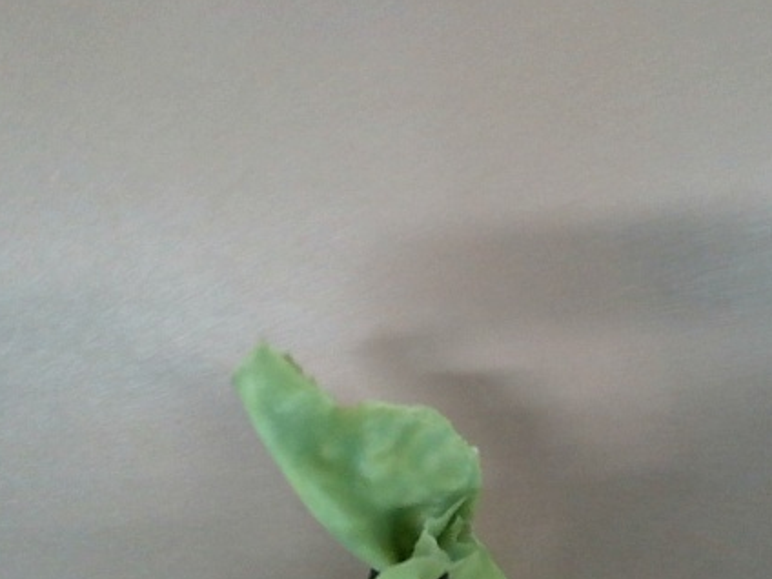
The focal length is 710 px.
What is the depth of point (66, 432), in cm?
20.8
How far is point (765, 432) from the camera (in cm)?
21.0
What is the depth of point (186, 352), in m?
0.206
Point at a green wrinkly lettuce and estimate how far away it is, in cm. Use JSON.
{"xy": [392, 479], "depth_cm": 15.6}
